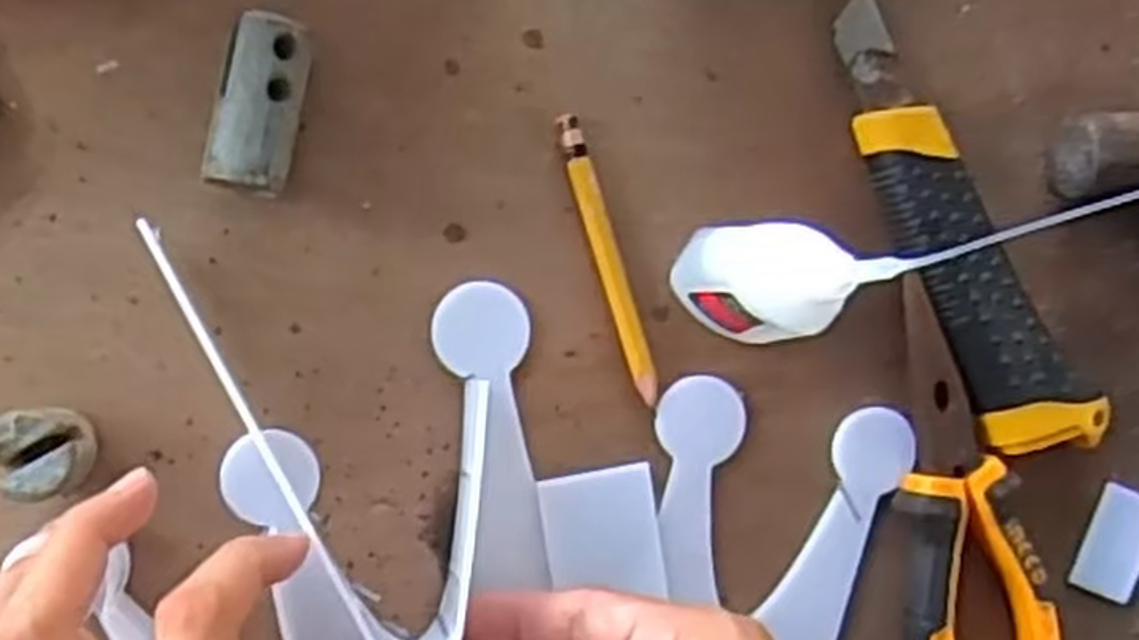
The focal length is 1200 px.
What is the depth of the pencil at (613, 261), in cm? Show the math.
Edge pixels: (564, 115), (653, 408)
Physical size across the view ~ 10.0 cm
Size in the image = sqrt((653 - 564)**2 + (408 - 115)**2) = 306 px
Depth = focal length * physical size / size in the image = 1200 * 10.0 / 306 = 39.2 cm
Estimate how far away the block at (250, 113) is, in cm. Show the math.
Edge pixels: (277, 13), (240, 188)
Physical size across the view ~ 5.4 cm
Size in the image = sqrt((277 - 240)**2 + (188 - 13)**2) = 179 px
Depth = focal length * physical size / size in the image = 1200 * 5.4 / 179 = 36.2 cm
